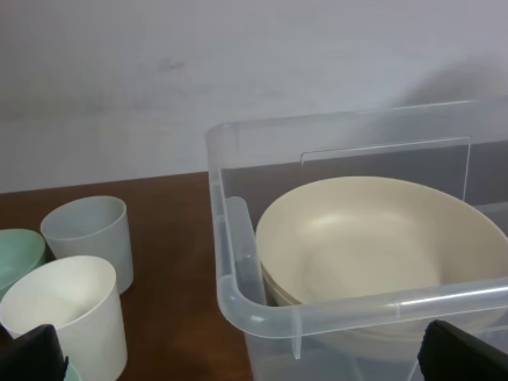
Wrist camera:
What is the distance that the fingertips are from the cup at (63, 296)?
The cup at (63, 296) is 245mm away.

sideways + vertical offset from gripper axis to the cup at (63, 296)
The gripper should go 142mm to the left and 117mm down.

